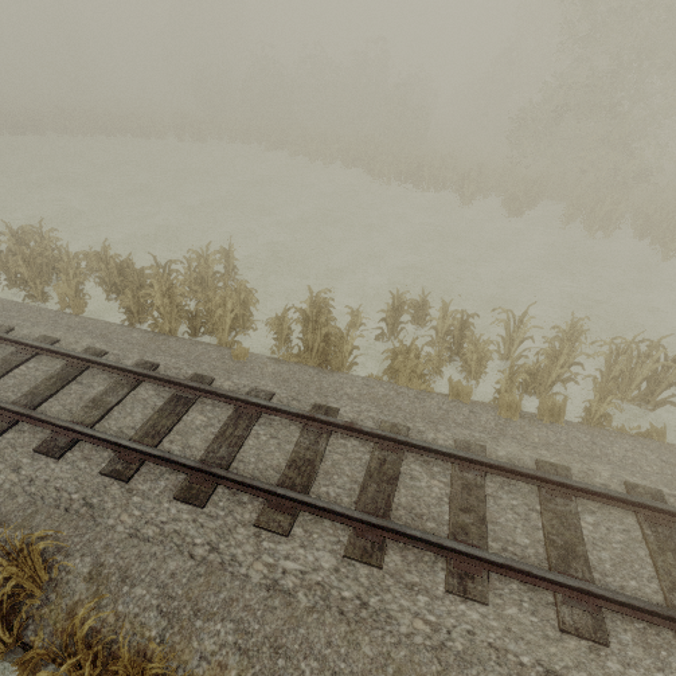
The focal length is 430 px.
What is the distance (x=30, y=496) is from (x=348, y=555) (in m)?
4.52

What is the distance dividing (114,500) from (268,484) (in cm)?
212

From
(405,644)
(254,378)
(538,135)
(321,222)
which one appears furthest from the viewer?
(538,135)

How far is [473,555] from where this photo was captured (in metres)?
5.42

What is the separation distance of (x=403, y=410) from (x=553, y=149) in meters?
20.3

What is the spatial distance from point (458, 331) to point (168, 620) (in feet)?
25.6

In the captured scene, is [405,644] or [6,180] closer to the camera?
[405,644]

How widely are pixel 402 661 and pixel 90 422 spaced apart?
5.58 metres

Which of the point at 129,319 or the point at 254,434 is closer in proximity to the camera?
the point at 254,434

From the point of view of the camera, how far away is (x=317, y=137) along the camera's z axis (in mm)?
30571

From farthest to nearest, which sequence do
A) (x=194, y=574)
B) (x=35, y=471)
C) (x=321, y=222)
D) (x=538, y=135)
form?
(x=538, y=135) > (x=321, y=222) > (x=35, y=471) > (x=194, y=574)

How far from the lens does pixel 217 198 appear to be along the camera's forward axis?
883 inches

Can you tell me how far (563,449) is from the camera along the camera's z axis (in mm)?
7488

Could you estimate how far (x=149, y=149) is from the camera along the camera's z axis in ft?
106

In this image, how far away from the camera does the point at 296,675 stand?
4.58 m

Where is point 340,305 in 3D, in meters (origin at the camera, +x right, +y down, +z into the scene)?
(0.06, -1.03, 13.16)

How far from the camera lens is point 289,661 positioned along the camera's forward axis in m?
4.66

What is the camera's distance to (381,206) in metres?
22.1

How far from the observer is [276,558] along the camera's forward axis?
17.7ft
